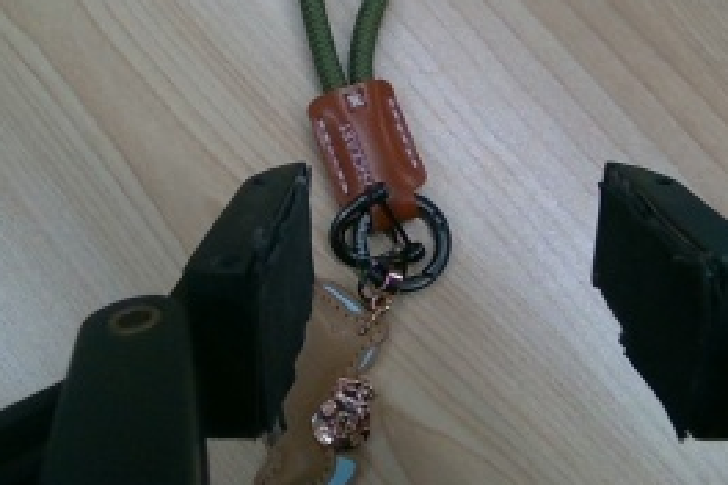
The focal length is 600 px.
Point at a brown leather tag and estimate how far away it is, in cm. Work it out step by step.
Location: (370, 155)
Endpoints: (329, 169), (412, 140)
Size in pixels = sqrt((412 - 329)**2 + (169 - 140)**2) = 88 px
True size ~ 2.4 cm
Distance from the camera = focal length * true size / size in pixels = 600 * 2.4 / 88 = 16.4 cm
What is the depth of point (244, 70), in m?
0.177
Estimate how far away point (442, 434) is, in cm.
16.2
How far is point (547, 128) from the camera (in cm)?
17.8
